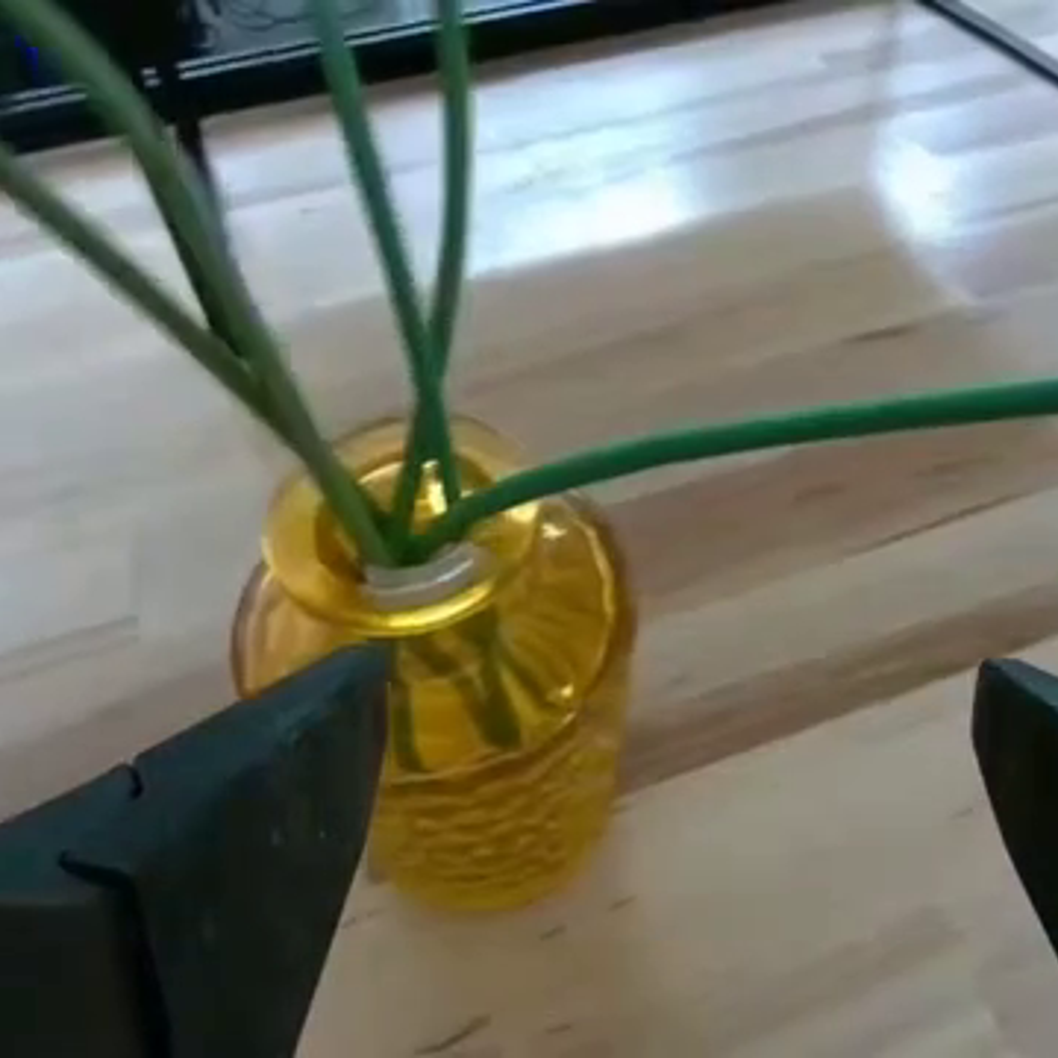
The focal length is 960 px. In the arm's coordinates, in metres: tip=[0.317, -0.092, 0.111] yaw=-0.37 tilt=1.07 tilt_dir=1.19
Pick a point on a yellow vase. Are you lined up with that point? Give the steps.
Yellow vase: at (506, 618)
Spot straight below the gripper: (651, 992)
Gap right in the image ≈ -0.027 m
Gap up in the image ≈ 0.034 m
Image right, in the arm's axes = (cos(yaw), sin(yaw)) = (cos(-0.37), sin(-0.37)) = (0.932, -0.362)
Image up, in the arm's axes = (-sin(yaw), cos(yaw)) = (0.362, 0.932)
Move = gap right · image right + gap up · image up = -0.027 · (0.932, -0.362) + 0.034 · (0.362, 0.932) = (-0.013, 0.041) m
Target = tip + move = (0.317, -0.092) + (-0.013, 0.041) = (0.304, -0.051) m
Length of the move = √((-0.013)² + 0.041²) = 0.043 m
Lined up (within 0.02 m)? 0.043 ≥ 0.02, so no
